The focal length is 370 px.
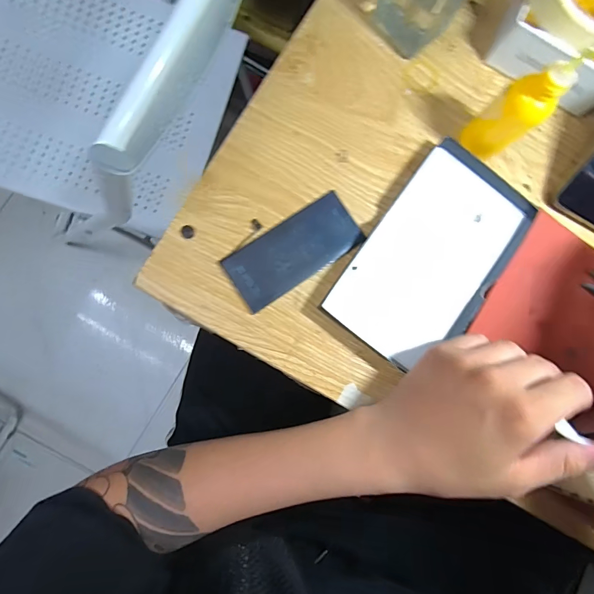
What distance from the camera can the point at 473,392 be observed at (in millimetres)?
225

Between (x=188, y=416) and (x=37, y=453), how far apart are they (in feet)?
2.386

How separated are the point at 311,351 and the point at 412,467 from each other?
0.350ft

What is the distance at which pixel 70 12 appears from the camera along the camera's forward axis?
23.26 inches

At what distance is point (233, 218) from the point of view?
0.961 feet

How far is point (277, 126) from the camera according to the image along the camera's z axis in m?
0.301

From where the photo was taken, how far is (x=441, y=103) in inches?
12.79

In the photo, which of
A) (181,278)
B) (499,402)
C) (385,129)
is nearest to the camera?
(499,402)

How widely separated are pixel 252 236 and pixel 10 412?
970mm

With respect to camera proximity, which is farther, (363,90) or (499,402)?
(363,90)

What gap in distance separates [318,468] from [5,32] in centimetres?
75.4

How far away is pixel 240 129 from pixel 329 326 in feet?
0.559

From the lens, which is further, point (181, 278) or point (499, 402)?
point (181, 278)

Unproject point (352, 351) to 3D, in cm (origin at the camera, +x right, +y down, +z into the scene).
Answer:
(4.3, 4.3, 29.5)

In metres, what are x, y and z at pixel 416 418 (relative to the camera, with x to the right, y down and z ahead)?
(0.075, 0.076, 0.235)

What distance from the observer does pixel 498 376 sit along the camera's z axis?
0.745ft

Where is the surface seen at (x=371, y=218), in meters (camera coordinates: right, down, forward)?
(0.061, -0.064, 0.307)

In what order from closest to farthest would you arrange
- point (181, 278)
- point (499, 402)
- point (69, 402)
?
point (499, 402) < point (181, 278) < point (69, 402)

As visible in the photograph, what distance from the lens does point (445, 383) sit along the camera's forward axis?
23.8 centimetres

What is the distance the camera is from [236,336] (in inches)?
11.30

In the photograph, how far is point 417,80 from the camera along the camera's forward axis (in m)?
0.323

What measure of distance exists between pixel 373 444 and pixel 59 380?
0.971 m

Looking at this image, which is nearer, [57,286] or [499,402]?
[499,402]
